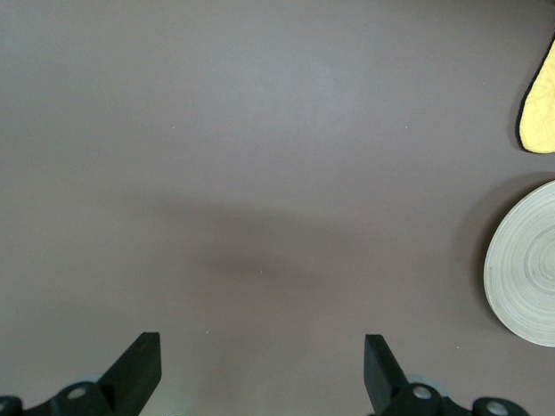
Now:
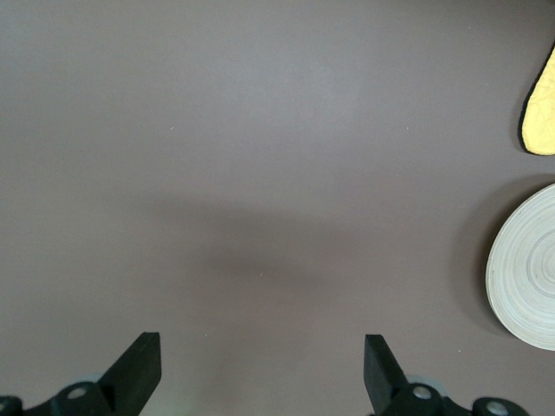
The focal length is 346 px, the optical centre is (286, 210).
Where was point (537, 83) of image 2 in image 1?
[534, 82]
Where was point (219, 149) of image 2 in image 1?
[220, 147]
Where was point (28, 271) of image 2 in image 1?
[31, 268]
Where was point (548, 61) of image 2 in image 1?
[545, 61]
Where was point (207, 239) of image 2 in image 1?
[208, 236]
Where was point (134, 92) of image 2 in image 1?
[136, 91]
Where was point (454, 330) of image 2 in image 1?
[453, 327]
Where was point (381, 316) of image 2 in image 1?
[381, 313]
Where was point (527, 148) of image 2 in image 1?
[525, 146]
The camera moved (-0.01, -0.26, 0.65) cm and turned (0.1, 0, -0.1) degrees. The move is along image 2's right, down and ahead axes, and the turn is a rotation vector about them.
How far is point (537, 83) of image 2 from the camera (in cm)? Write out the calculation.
Match in image 1: (534, 82)
Lens distortion: small
Corrected for the turn = (534, 82) rotated by (-0.1, 0, 0.1) degrees = (534, 83)
Disparity in x = 534 - 537 = -3 px, too small to triangulate
Estimated depth: about 52.4 cm
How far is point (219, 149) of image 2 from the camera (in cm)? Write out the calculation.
Match in image 1: (220, 147)
Lens distortion: small
Corrected for the turn = (220, 147) rotated by (-0.1, 0, 0.1) degrees = (220, 148)
Disparity in x = 220 - 219 = 1 px, too small to triangulate
Estimated depth: about 54.4 cm
